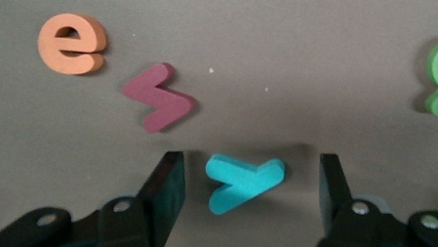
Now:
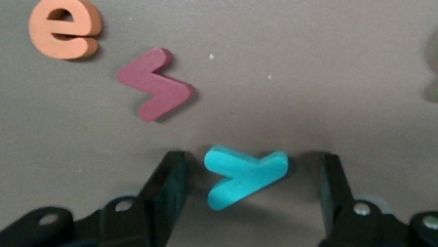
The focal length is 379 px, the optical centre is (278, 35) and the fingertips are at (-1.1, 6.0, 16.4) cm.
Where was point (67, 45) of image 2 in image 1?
[75, 61]
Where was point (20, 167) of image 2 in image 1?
[33, 175]
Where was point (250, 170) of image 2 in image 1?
[249, 177]
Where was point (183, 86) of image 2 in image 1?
[185, 99]
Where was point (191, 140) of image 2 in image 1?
[193, 148]
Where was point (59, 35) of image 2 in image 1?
[66, 52]
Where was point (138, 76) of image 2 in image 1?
[142, 90]
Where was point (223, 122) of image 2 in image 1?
[223, 132]
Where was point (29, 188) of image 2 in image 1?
[42, 195]
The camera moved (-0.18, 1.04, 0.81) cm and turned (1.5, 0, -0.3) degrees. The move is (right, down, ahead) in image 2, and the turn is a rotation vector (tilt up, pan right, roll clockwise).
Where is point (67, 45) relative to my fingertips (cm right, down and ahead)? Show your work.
Match in image 1: (75, 61)
Lens distortion: small
Without the rotation = (75, 61) rotated by (-1.5, 0, 0.3) degrees = (74, 70)
Parallax in y = 70 - 45 = 25 px
Pixels from centre = 70 - 35 = 35 px
Depth = (focal length * move down - pixels from centre * move ahead) / parallax = (379 * 1.04 - 35 * 0.81) / 25 = (394.16 - 28.35) / 25 = 365.81 / 25 = 14.6 cm
Right of the camera = (x - centre x) * depth / focal length = (67 - 278) * 14.6 / 379 = -8.1 cm
Down from the camera = (y - centre y) * depth / focal length = (45 - 35) * 14.6 / 379 = 0.4 cm
Offset = (right, down, depth) - fingertips = (-8.1, 0.4, 14.6) - (-1.1, 6.0, 16.4) = (-7.0, -5.6, -1.8) cm
Between the fingers? no
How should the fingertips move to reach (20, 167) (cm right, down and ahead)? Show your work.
Match in image 1: (33, 175)
Lens distortion: small
Without the rotation = (33, 175) rotated by (-1.5, 0, 0.3) degrees = (30, 185)
Parallax in y = 185 - 167 = 18 px
Pixels from centre = 185 - 35 = 150 px
Depth = (focal length * move down - pixels from centre * move ahead) / parallax = (379 * 1.04 - 150 * 0.81) / 18 = (394.16 - 121.5) / 18 = 272.66 / 18 = 15.1 cm
Right of the camera = (x - centre x) * depth / focal length = (20 - 278) * 15.1 / 379 = -10.3 cm
Down from the camera = (y - centre y) * depth / focal length = (167 - 35) * 15.1 / 379 = 5.3 cm
Offset = (right, down, depth) - fingertips = (-10.3, 5.3, 15.1) - (-1.1, 6.0, 16.4) = (-9.2, -0.7, -1.3) cm
Between the fingers? no
